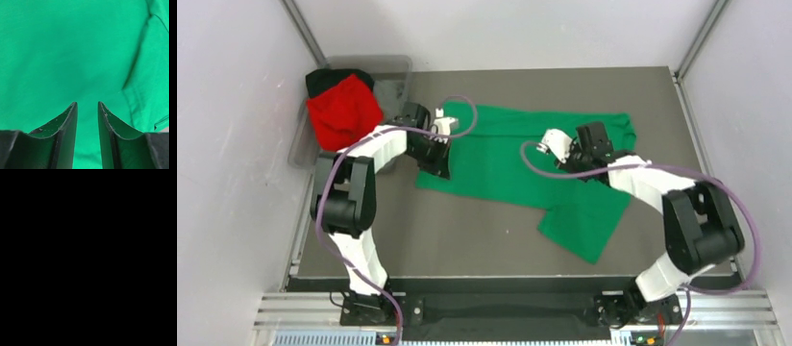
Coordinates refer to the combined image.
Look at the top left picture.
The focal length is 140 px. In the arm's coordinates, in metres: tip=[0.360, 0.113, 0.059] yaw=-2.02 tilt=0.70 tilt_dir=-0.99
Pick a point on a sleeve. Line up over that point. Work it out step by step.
Sleeve: pixel (168, 88)
Spot straight below the gripper: (76, 93)
Gap right in the image: about 0.170 m
Gap up in the image: about -0.011 m (measured parallel to the ground, though from here the point appears above the landing spot)
Image right, in the arm's axes = (cos(yaw), sin(yaw)) = (cos(-2.02), sin(-2.02)) = (-0.434, -0.901)
Image up, in the arm's axes = (-sin(yaw), cos(yaw)) = (0.901, -0.434)
Move = gap right * image right + gap up * image up = 0.170 * (-0.434, -0.901) + (-0.011) * (0.901, -0.434) = (-0.084, -0.148) m
Target = tip + move = (0.360, 0.113) + (-0.084, -0.148) = (0.276, -0.035) m
Length of the move = sqrt((-0.084)^2 + (-0.148)^2) = 0.170 m
Lined up before moving (within 0.02 m)? 0.170 >= 0.02, so no
